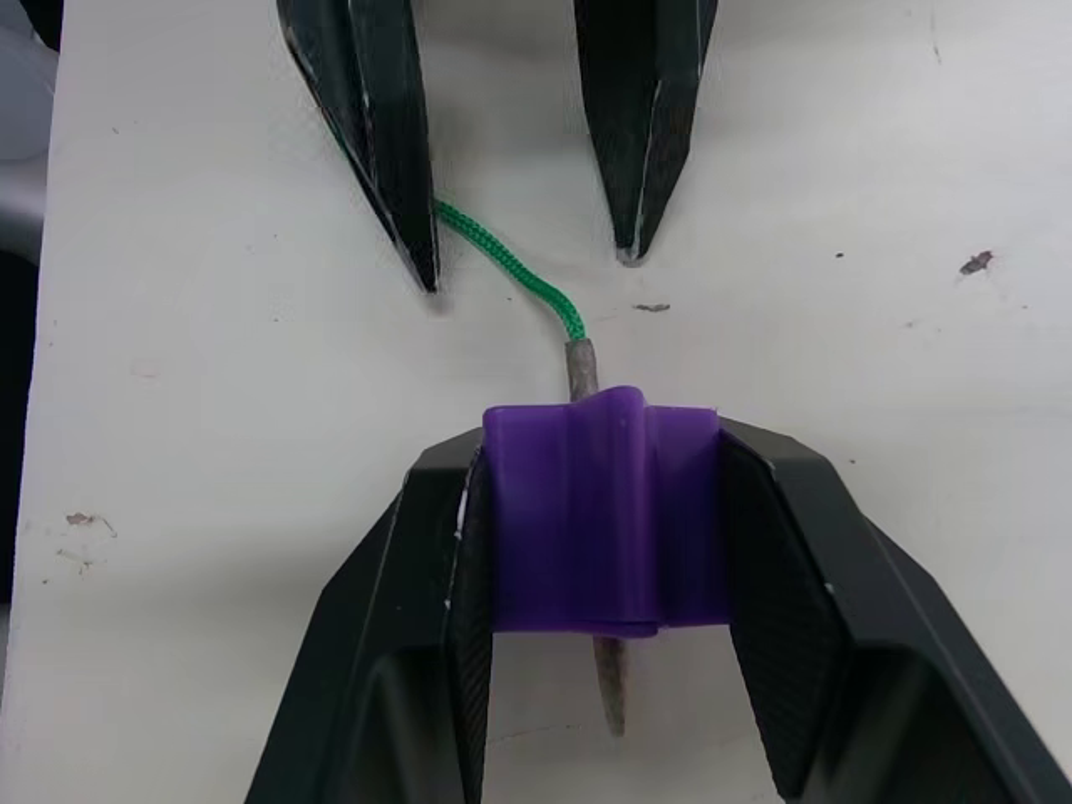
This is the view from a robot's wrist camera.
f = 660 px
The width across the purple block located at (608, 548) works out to 0.027 m.
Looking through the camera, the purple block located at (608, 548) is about 0.075 m away.
